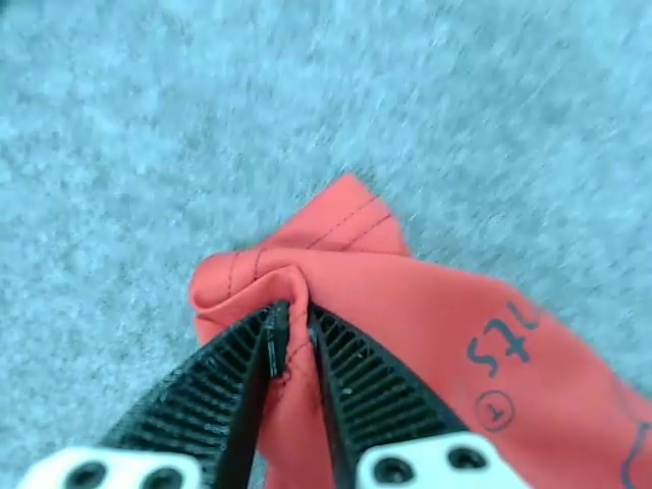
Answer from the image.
Operator: Camera-wise, point x=361, y=367 or point x=67, y=133, which is closer?
Options: point x=67, y=133 | point x=361, y=367
Robot: point x=361, y=367
Operator: Camera-to-point x=313, y=334 range?
Options: 4.7 inches | 2.6 inches | 15.6 inches | 8.5 inches
Robot: 4.7 inches
Operator: Quick one: depth of the red shirt seen at x=408, y=307?
Options: 3.3 inches | 8.6 inches | 5.3 inches | 2.1 inches
Robot: 5.3 inches
Operator: How much distance separates the camera from point x=287, y=390?
Options: 16.5 inches | 10.9 inches | 7.2 inches | 4.8 inches
Robot: 4.8 inches
Operator: Given 12 inches, is point x=257, y=108 nearer the camera than that?
Options: Yes | No
Robot: Yes
Operator: Has point x=80, y=436 got more than 3 inches of space between it and the camera?
Options: Yes | No
Robot: Yes
Operator: Give an estimate of the distance between point x=257, y=108 and the red shirt seen at x=408, y=307.
Options: 1.4 inches | 2.9 inches
Robot: 2.9 inches
Operator: Estimate the camera's range to point x=460, y=65.
Options: 5.8 inches | 12.0 inches
Robot: 5.8 inches
